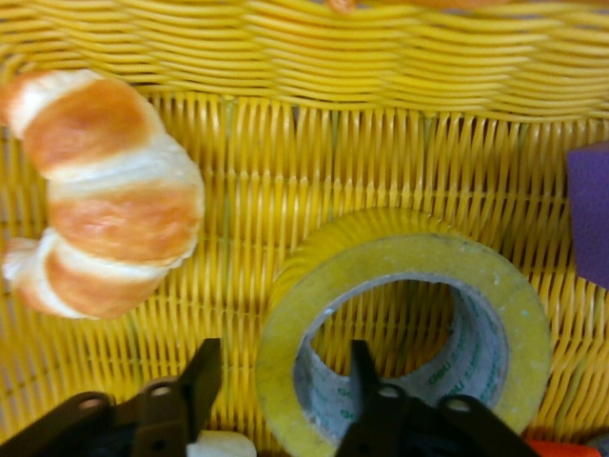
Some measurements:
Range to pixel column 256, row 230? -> About 176 millimeters
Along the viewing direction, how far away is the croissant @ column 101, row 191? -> About 123 millimeters
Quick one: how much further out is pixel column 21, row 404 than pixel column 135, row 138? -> About 47 millimeters
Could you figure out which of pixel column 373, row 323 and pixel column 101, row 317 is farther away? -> Pixel column 373, row 323
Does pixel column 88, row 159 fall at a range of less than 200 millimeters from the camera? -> Yes
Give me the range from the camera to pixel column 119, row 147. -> About 124 millimeters
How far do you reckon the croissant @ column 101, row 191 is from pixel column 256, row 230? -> About 71 millimeters
